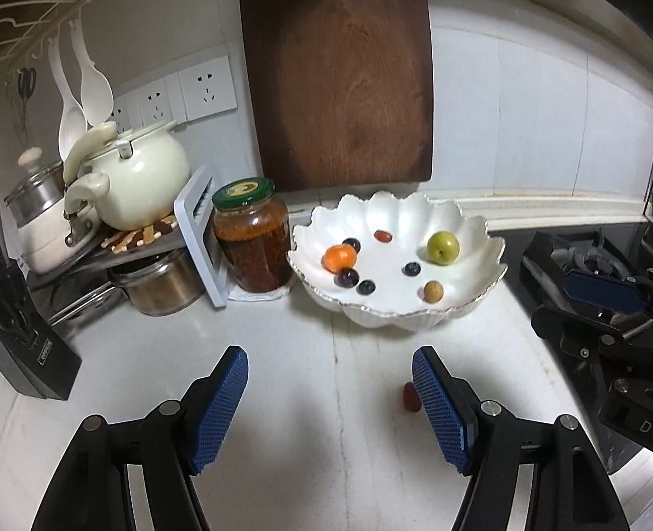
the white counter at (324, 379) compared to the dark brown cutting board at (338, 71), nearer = The white counter.
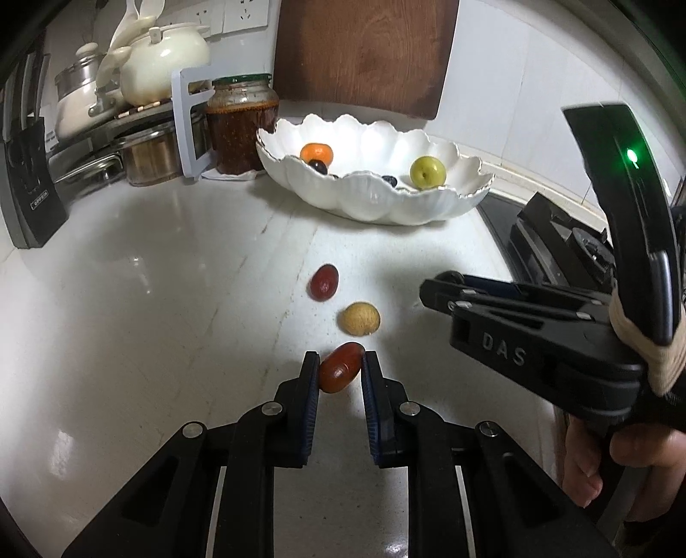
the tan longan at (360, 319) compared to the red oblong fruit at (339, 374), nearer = The red oblong fruit.
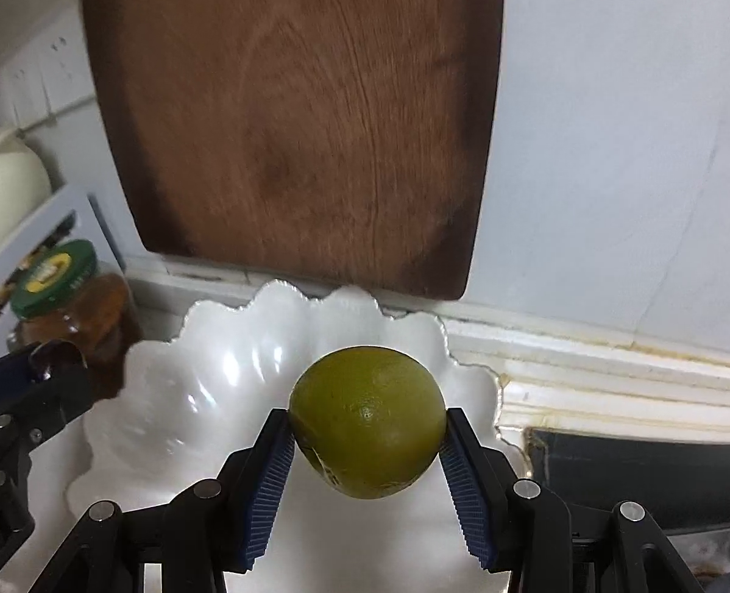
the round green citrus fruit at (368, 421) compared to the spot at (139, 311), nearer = The round green citrus fruit at (368, 421).
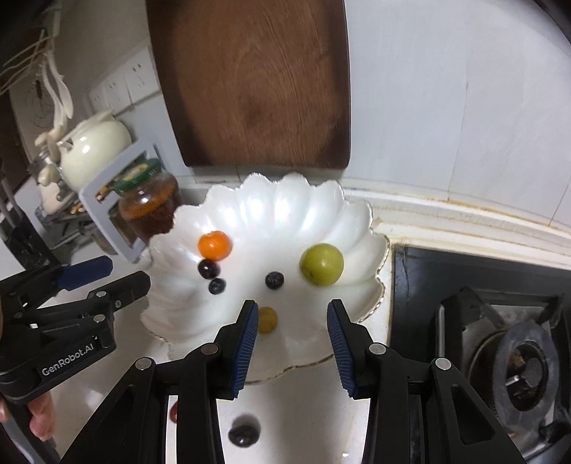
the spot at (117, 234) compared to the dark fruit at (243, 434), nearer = The dark fruit at (243, 434).
